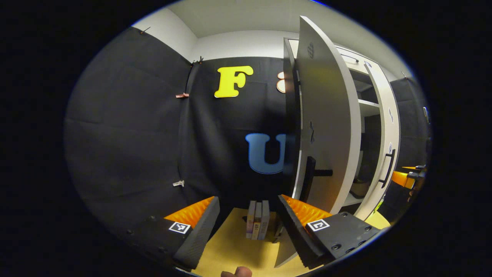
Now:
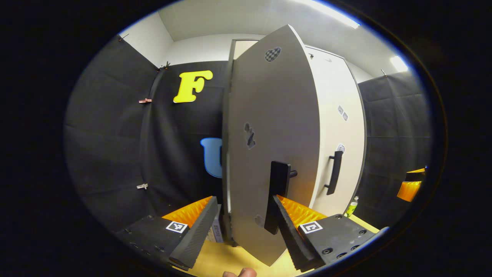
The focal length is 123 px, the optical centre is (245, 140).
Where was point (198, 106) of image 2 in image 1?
[241, 101]
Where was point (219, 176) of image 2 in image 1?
[265, 172]
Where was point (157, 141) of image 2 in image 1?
[197, 136]
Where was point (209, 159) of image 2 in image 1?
[254, 156]
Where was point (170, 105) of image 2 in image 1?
[209, 100]
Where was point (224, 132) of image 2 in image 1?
[296, 128]
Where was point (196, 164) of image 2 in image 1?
[240, 160]
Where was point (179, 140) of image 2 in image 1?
[222, 136]
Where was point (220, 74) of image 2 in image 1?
[260, 70]
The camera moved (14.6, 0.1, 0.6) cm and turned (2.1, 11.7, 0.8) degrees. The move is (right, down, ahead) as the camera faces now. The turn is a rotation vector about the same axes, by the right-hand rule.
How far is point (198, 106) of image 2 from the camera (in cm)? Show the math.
Same point in image 1: (241, 101)
Lens distortion: too large to triangulate
Depth: about 83.9 cm
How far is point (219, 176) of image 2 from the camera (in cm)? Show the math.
Same point in image 1: (265, 172)
Lens distortion: too large to triangulate
Depth: about 85.4 cm
